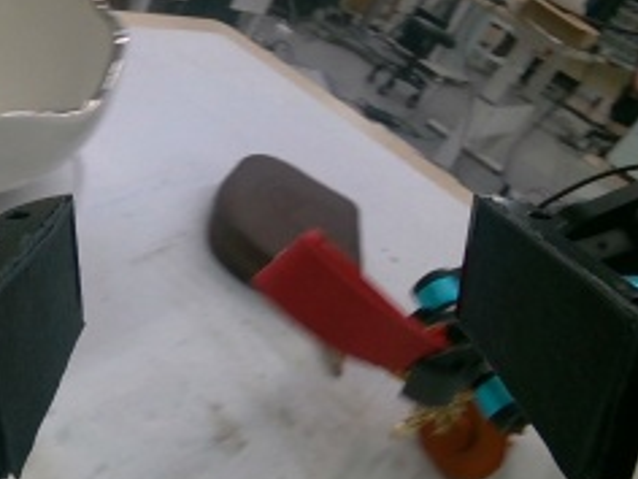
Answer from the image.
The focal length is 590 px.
what depth is pixel (458, 139) at
[A] 2882 mm
[B] 5104 mm
Answer:
A
Judging by depth only, is pixel (214, 447) nearer to the viewer than pixel (250, 1)?
[A] Yes
[B] No
Answer:
A
Between pixel (293, 382) and pixel (444, 399), what's the distance?
[A] 124 mm
[B] 258 mm
[C] 179 mm
[D] 86 mm
Answer:
D
I'm wondering how far pixel (198, 142) is from pixel (458, 139).
[A] 5548 mm
[B] 2616 mm
[C] 1234 mm
[D] 11765 mm
Answer:
B
Range to pixel (198, 142)?
[A] 186 mm
[B] 398 mm
Answer:
B
